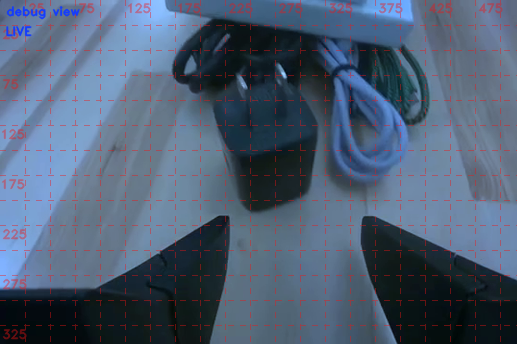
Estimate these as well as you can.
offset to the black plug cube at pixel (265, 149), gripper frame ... 11 mm to the left; 28 mm up; 0 mm back.
